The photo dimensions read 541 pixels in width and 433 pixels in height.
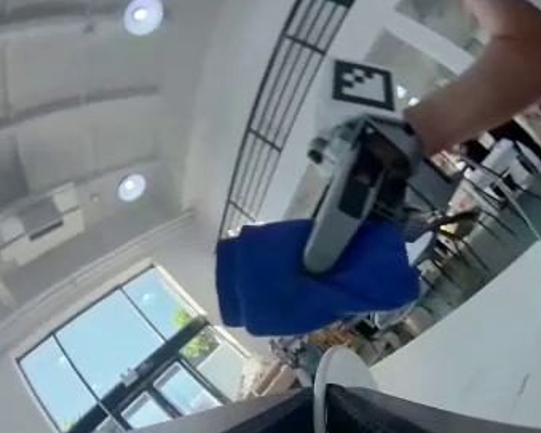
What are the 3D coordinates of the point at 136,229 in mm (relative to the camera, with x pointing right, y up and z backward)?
(-3045, -200, -5355)

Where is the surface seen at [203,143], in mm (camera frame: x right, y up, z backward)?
(-1316, 1449, -4832)

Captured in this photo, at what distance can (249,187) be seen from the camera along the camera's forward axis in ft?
14.825

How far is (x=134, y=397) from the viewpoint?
328.2cm

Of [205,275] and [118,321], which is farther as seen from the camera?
[205,275]

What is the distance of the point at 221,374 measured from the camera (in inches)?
154.41

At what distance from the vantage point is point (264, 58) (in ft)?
11.474

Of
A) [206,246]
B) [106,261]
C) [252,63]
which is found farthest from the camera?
[206,246]

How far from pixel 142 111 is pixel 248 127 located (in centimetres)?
250.4

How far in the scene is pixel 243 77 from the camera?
380.8cm

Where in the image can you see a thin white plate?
[347, 373]

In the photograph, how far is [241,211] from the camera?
486.7 centimetres

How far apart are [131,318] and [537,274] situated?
5576mm

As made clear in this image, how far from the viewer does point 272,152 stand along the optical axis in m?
3.962

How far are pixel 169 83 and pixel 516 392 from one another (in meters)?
6.042

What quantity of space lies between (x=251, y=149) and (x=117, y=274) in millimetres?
3755

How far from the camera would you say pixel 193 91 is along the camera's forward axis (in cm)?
453.2

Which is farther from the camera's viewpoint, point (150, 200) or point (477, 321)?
point (150, 200)
